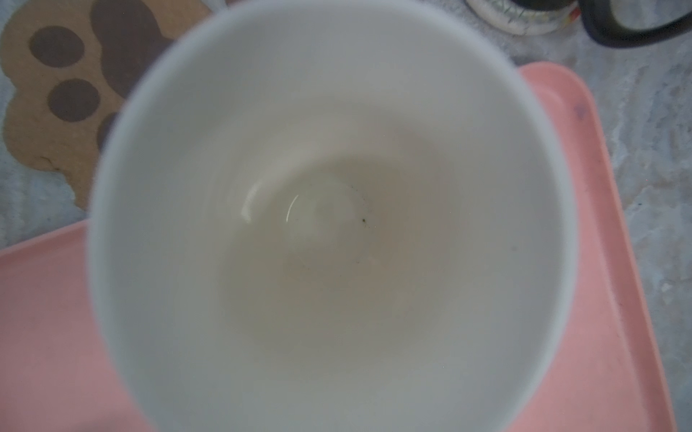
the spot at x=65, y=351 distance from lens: 5.1 in
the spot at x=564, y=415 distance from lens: 6.1 in
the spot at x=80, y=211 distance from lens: 5.1 in
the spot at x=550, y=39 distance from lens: 5.6 in
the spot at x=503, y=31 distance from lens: 5.4 in
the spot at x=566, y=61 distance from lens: 5.7 in
